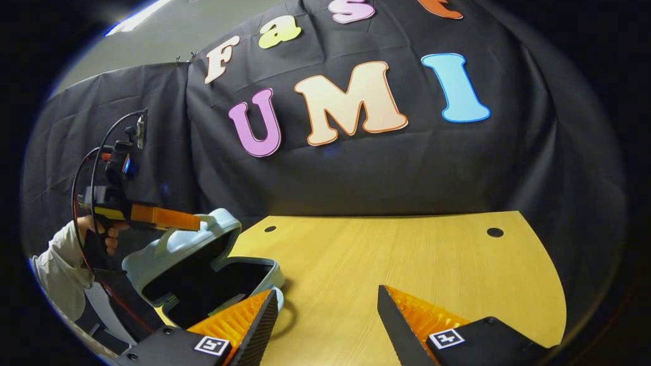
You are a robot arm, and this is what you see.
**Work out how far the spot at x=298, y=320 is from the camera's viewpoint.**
33.9 centimetres.

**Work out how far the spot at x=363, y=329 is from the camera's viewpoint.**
28.5 centimetres.

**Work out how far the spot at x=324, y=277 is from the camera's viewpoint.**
47.6 centimetres.

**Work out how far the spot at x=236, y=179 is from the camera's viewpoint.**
95.5 centimetres.

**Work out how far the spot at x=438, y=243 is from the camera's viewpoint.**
50.1 centimetres.

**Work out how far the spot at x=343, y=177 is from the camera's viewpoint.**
75.0 centimetres.

